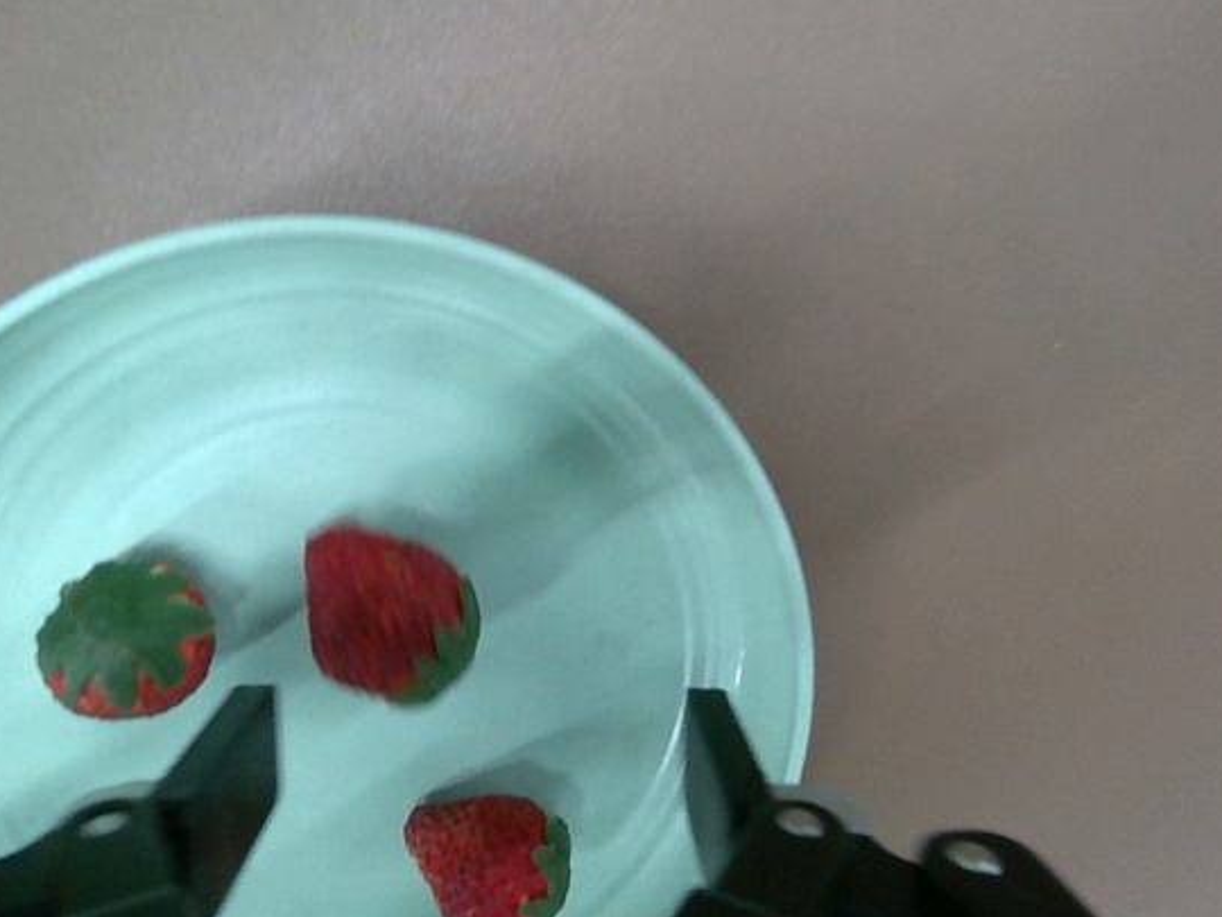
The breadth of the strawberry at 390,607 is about 1.4 inches.
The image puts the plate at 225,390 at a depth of 7.0 inches.
